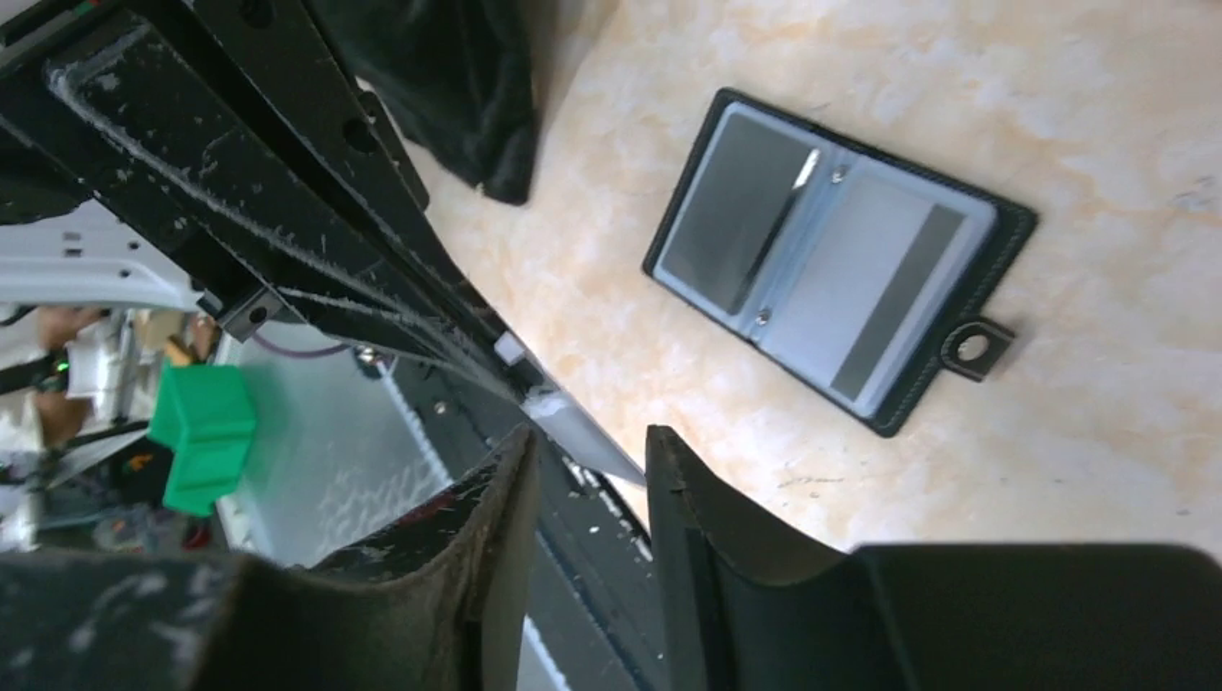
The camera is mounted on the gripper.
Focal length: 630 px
At its longest, the card holder measures roughly 0.170 m.
The distance between the camera and the card holder comes out to 0.267 m.
For the card holder, the width is 0.101 m.
